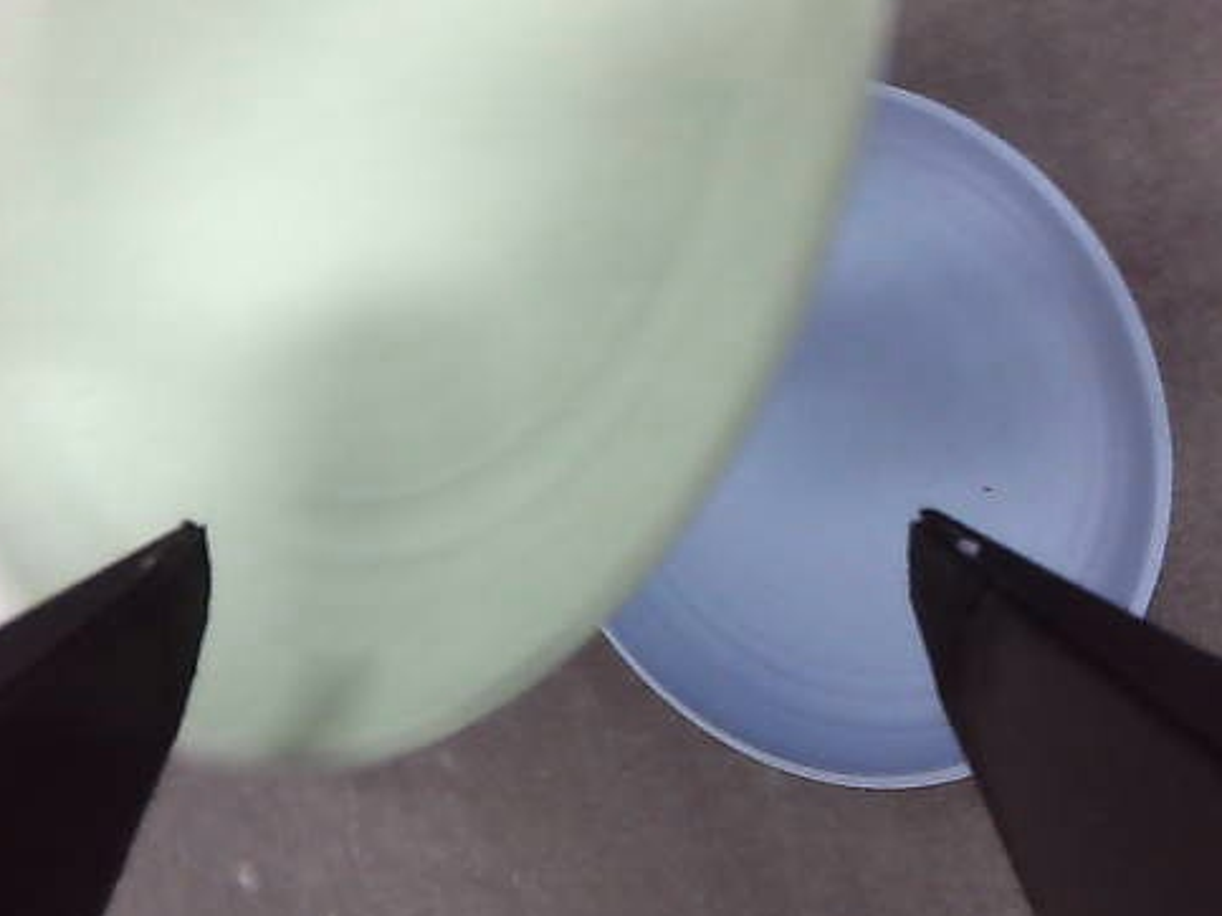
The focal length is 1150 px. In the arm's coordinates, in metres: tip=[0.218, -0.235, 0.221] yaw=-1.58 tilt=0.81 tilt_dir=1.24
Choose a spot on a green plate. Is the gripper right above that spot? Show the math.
Green plate: pixel (375, 79)
Spot straight below the gripper: (702, 507)
Gap right in the picture ≈ -0.072 m
Gap up in the picture ≈ 0.060 m
Picture right, in the arm's axes = (cos(yaw), sin(yaw)) = (cos(-1.58), sin(-1.58)) = (-0.009, -1.000)
Picture up, in the arm's axes = (-sin(yaw), cos(yaw)) = (1.000, -0.009)
Move = gap right × picture right + gap up × picture up = -0.072 × (-0.009, -1.000) + 0.060 × (1.000, -0.009) = (0.061, 0.071) m
New position = tip + move = (0.218, -0.235) + (0.061, 0.071) = (0.279, -0.164) m
Length of the move = √(0.061² + 0.071²) = 0.094 m
Lined up (within 0.02 m)? 0.094 ≥ 0.02, so no
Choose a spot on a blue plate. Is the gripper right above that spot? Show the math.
Blue plate: pixel (972, 373)
Spot straight below the gripper: (702, 507)
Gap right in the picture ≈ -0.045 m (measured parallel to the ground, though from here the point appears right of the landing spot)
Gap up in the picture ≈ -0.009 m (measured parallel to the ground, though from here the point appears above the landing spot)
Picture right, in the arm's axes = (cos(yaw), sin(yaw)) = (cos(-1.58), sin(-1.58)) = (-0.009, -1.000)
Picture up, in the arm's axes = (-sin(yaw), cos(yaw)) = (1.000, -0.009)
Move = gap right × picture right + gap up × picture up = -0.045 × (-0.009, -1.000) + (-0.009) × (1.000, -0.009) = (-0.009, 0.045) m
New position = tip + move = (0.218, -0.235) + (-0.009, 0.045) = (0.209, -0.190) m
Length of the move = √((-0.009)² + 0.045²) = 0.046 m
Lined up (within 0.02 m)? 0.046 ≥ 0.02, so no
